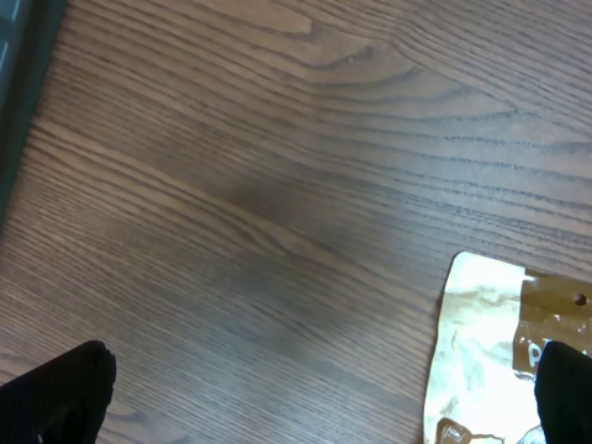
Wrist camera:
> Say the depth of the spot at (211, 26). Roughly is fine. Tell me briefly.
About 10 in.
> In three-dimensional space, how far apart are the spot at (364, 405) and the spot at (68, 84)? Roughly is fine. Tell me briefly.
The distance is about 11 in.
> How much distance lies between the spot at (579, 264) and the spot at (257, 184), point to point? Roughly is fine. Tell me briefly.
Roughly 8 in in a straight line.
